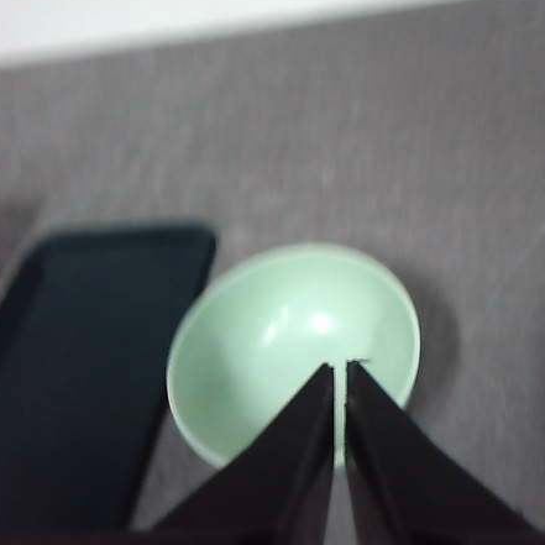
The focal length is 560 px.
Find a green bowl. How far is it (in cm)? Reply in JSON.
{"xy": [300, 307], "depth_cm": 36.2}
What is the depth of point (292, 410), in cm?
10.0
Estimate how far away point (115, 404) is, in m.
0.36
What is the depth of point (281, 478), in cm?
7.8
